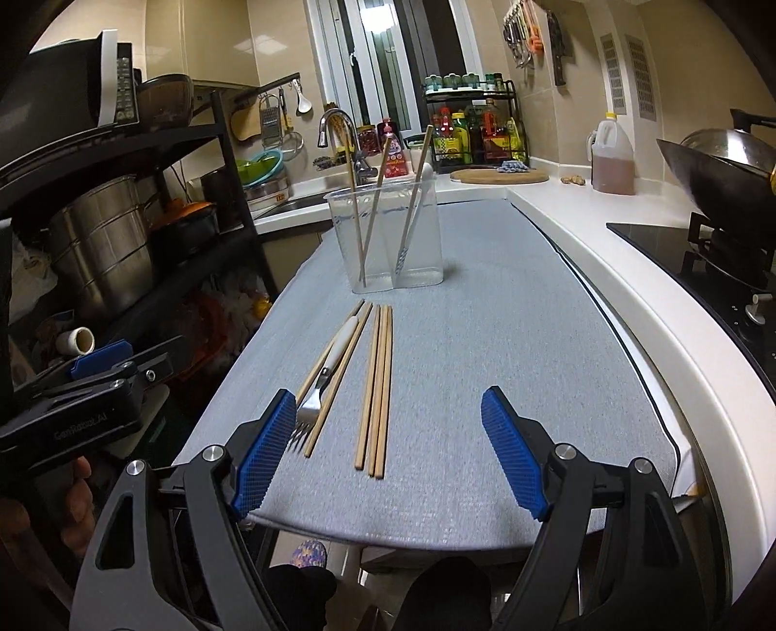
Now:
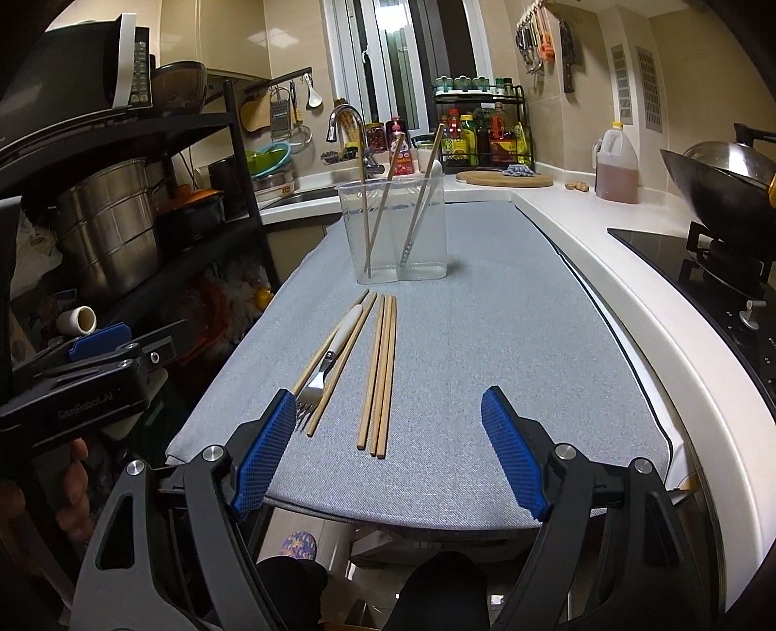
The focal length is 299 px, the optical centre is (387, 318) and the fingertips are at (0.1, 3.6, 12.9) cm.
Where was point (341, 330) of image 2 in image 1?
[336, 345]
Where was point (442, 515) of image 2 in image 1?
[443, 535]
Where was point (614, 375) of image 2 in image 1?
[618, 380]
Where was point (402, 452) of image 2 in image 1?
[400, 472]
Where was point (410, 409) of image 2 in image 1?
[408, 426]
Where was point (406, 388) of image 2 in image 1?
[404, 404]
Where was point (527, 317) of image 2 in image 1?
[526, 321]
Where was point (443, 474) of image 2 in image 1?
[442, 494]
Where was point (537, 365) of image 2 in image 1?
[537, 372]
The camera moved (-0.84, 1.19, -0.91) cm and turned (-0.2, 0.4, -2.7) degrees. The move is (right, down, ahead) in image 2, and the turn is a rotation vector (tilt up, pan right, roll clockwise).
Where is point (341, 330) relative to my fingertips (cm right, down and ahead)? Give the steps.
Same point in image 1: (336, 345)
Lens distortion: small
With the camera's turn undone = (336, 345) rotated by (0.2, -0.4, 2.7) degrees = (333, 341)
Parallax in y = 341 − 330 = 11 px
Pixels from centre = 341 − 318 = 23 px
Depth = (focal length × move down − pixels from centre × move ahead) / parallax = (299 × 1.19 − 23 × (-0.91)) / 11 = (355.81 − (-20.93)) / 11 = 376.74 / 11 = 34.2 cm
Right of the camera = (x − centre x) × depth / focal length = (341 − 387) × 34.2 / 299 = -5.3 cm
Down from the camera = (y − centre y) × depth / focal length = (330 − 318) × 34.2 / 299 = 1.4 cm
From the fingertips = (right, down, depth) − fingertips = (-5.3, 1.4, 34.2) − (0.1, 3.6, 12.9) = (-5.4, -2.2, 21.3) cm
Between the fingers? no
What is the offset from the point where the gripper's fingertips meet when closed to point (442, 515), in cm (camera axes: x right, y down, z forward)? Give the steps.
Same point in image 1: (443, 535)
Lens distortion: too large to triangulate
Depth by eye ≈ 16.5 cm
Right of the camera ≈ 3.6 cm
Down from the camera ≈ 13.1 cm
From the fingertips = (right, down, depth) − fingertips = (3.6, 13.1, 16.5) − (0.1, 3.6, 12.9) = (3.5, 9.5, 3.6) cm
Between the fingers? no
